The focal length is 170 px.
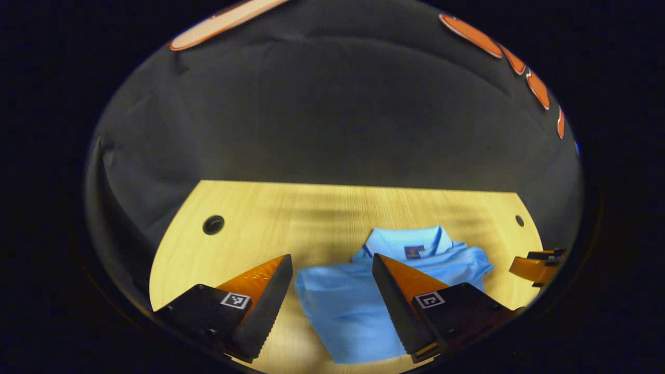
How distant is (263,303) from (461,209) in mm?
404

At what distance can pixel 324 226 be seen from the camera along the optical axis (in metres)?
0.280

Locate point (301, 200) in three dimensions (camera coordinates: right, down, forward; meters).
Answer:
(-0.062, 0.022, 0.329)

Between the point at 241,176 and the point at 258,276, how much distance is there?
29.3cm

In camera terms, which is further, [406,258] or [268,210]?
[268,210]

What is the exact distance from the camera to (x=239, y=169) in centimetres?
30.3

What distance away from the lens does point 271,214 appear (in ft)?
0.987

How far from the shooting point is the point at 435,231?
0.257m

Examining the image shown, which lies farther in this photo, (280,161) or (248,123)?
(280,161)

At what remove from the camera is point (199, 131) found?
0.220m

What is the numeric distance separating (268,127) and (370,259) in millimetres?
282

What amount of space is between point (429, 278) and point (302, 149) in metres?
0.260

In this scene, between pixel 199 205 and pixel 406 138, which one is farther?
pixel 199 205

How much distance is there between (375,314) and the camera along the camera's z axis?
158 mm

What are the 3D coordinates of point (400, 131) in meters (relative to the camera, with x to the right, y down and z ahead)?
(0.105, -0.102, 0.225)

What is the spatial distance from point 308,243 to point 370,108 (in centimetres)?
24.8

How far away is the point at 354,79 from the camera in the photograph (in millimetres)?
163

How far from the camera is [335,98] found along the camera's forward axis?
0.622 ft

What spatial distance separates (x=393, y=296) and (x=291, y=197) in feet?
0.957

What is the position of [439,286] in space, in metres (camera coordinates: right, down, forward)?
(0.064, 0.065, 0.067)

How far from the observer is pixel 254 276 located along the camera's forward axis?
3.47 inches
